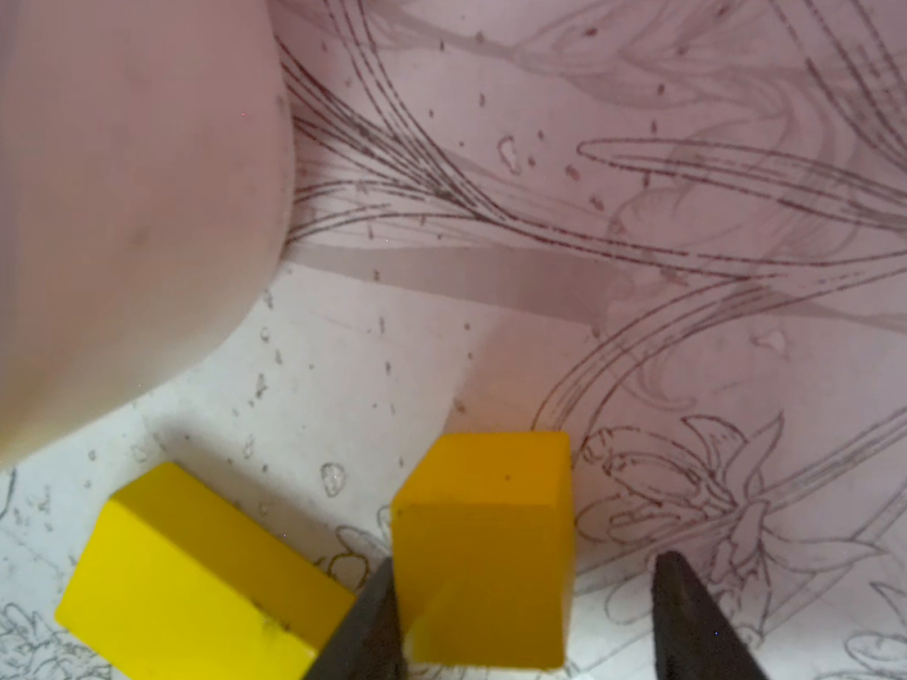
Q: How far off is the yellow cube from the hand's fingertips?
A: 2.2 centimeters
